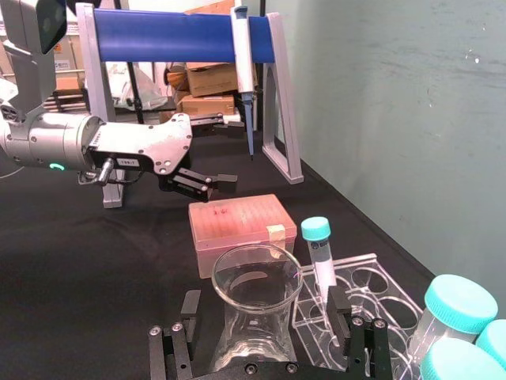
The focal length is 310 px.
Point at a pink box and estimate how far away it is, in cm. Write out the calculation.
Location: (225, 225)
Edges: (193, 241), (294, 223)
Size in the image = √((294 - 193)² + (241 - 223)²) = 103 px
Actual size ≈ 11.6 cm
Distance = focal length × actual size / size in the image = 310 × 11.6 / 103 = 34.9 cm
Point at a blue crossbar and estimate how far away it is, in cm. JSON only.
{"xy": [132, 36], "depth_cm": 43.3}
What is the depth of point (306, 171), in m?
0.613
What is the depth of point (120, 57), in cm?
43.9
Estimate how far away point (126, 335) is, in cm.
28.8
